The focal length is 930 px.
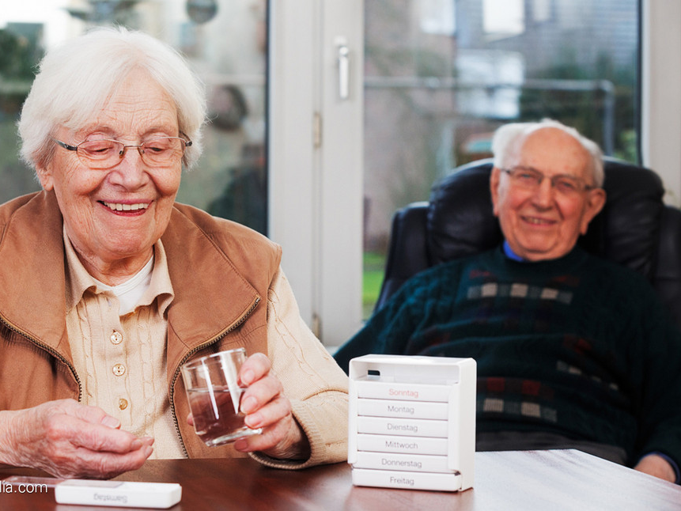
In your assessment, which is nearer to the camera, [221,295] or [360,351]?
[221,295]

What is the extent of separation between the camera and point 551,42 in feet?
10.6

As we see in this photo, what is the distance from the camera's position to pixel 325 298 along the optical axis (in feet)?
10.1

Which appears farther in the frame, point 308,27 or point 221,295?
point 308,27

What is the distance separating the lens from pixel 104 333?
1564 millimetres

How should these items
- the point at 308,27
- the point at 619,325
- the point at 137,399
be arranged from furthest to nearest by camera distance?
the point at 308,27 > the point at 619,325 > the point at 137,399

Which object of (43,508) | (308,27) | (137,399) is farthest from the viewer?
(308,27)

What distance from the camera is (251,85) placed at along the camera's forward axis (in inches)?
119

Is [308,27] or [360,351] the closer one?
[360,351]

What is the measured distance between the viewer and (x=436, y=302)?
2.50 metres

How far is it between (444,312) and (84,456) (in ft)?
4.78

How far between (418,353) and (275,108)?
1.03 meters

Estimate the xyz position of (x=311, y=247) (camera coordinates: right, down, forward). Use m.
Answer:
(-0.10, -0.02, 3.05)

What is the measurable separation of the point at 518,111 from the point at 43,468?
2.36 m

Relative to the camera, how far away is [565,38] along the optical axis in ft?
10.6

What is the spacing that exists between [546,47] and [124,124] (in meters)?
2.05

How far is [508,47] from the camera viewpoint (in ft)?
10.4

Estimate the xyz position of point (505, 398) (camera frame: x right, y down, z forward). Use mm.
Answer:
(398, 344, 2255)

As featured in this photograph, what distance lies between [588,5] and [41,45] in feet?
6.04

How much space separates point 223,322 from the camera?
5.10 feet

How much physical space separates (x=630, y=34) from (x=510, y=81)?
48cm

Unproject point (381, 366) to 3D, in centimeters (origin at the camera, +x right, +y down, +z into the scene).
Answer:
(5, 14, 119)

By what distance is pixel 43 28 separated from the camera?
9.28ft
